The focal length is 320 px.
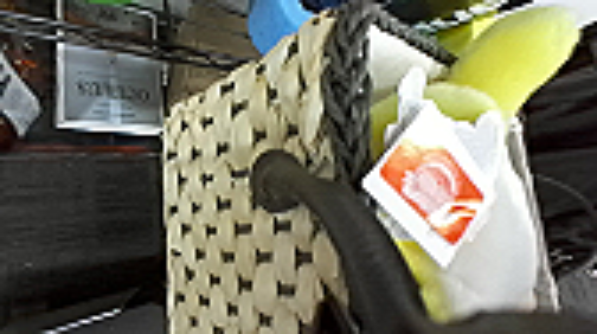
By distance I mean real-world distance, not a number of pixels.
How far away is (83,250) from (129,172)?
0.21 meters

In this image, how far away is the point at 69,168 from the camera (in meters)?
0.74

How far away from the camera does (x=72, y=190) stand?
739 millimetres

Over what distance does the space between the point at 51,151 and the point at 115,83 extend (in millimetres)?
272

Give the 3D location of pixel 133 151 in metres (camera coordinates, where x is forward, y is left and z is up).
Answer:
(0.843, 0.427, 0.066)

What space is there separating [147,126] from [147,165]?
0.25 metres

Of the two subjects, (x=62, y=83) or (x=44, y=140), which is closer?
(x=62, y=83)

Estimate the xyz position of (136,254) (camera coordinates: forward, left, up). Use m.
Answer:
(0.791, 0.392, -0.195)

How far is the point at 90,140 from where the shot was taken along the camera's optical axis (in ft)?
2.58

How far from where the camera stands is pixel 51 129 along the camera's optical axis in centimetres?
73.6

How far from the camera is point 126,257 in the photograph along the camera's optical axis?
0.78 metres

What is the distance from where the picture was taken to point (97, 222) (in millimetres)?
755

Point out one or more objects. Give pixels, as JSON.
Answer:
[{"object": "basket", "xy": [239, 250]}]

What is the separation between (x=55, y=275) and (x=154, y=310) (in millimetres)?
304

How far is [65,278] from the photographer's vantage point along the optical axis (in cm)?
69.1

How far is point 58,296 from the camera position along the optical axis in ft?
2.22

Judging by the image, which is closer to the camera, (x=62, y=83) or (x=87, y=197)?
(x=62, y=83)
